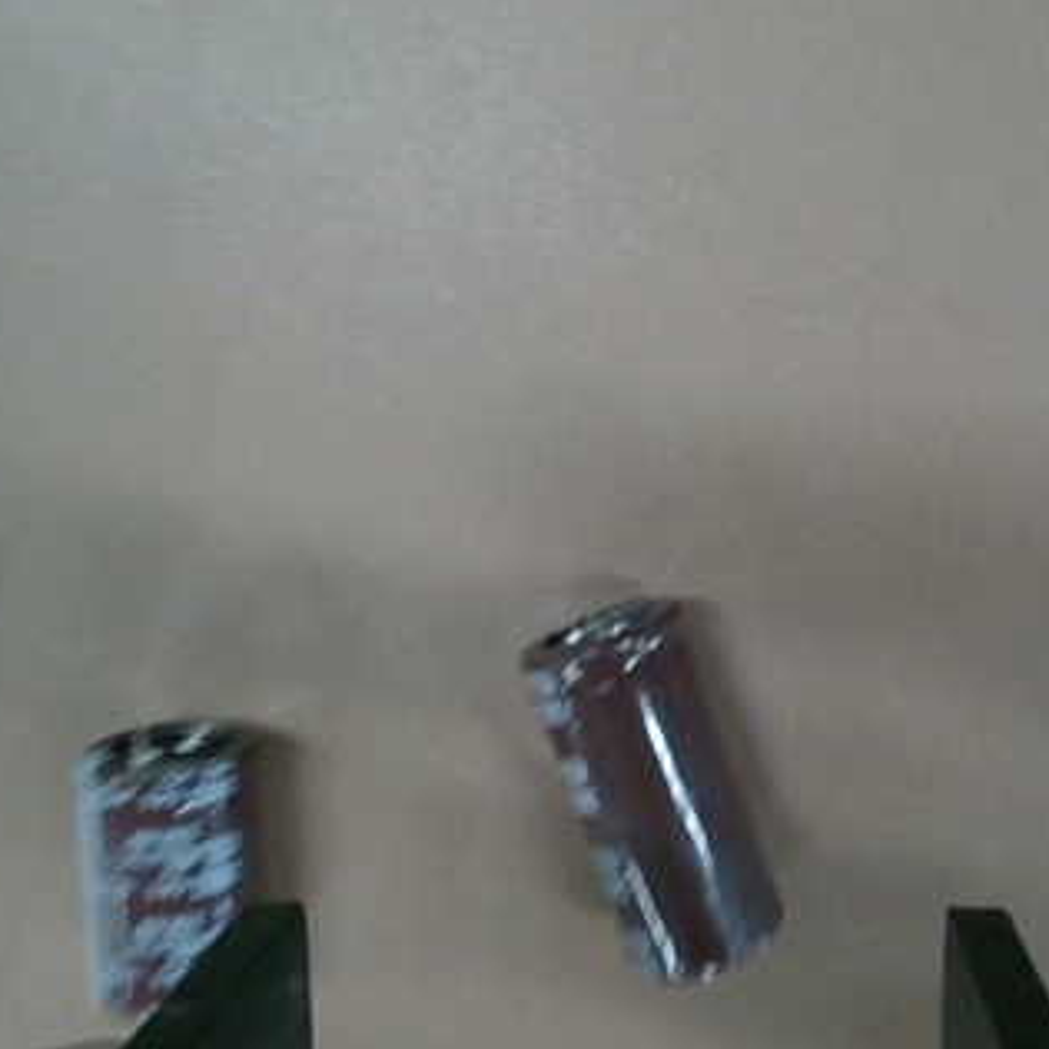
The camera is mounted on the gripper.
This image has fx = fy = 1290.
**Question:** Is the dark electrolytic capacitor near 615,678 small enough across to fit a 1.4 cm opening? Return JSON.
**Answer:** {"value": false}

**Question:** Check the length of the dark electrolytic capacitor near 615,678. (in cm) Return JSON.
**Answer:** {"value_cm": 6.6}

